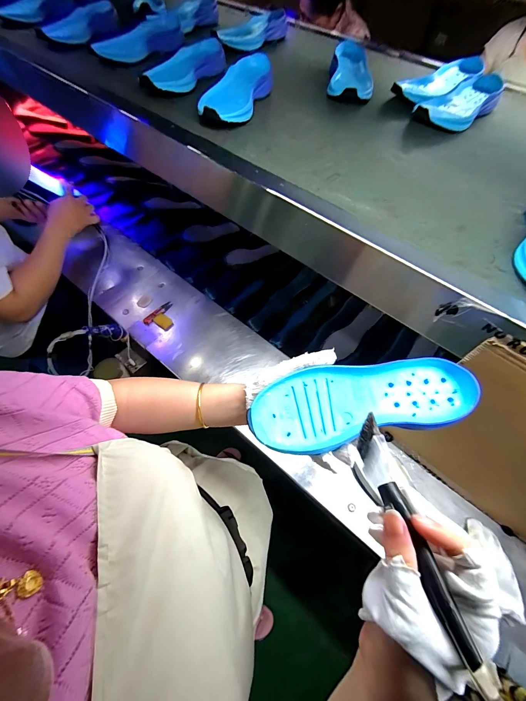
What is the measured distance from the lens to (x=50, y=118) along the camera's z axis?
1.325m

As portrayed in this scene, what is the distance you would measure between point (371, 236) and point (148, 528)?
422 millimetres

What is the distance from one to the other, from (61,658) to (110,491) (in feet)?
0.299

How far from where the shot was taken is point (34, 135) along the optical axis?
3.836 feet

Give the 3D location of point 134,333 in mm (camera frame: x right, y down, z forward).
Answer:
(-362, -47, 790)

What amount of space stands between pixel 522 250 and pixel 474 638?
44.3 cm

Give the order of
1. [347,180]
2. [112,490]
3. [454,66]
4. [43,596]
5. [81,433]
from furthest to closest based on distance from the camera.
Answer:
[454,66] > [347,180] > [81,433] > [112,490] > [43,596]

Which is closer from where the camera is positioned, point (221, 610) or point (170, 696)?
point (170, 696)

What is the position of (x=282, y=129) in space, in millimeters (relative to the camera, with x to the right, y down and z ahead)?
(39, -453, 573)

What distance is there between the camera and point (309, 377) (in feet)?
1.130

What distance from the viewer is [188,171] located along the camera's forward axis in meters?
0.518

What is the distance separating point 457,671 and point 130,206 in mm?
1347

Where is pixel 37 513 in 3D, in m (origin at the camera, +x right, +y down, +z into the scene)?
(-0.146, 0.105, 0.180)

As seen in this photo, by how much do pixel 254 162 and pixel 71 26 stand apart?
81.3 cm

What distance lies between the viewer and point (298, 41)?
82.8 centimetres

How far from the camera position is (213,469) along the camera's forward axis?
0.430 metres

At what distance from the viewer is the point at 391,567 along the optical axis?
0.612 feet

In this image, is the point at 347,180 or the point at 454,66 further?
the point at 454,66

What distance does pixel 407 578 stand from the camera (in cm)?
18.1

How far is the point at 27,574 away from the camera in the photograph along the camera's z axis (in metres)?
0.159

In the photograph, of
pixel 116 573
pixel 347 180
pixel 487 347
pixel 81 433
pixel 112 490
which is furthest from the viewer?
pixel 347 180

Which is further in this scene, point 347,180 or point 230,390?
point 347,180

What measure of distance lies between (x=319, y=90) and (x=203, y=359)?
2.374 feet
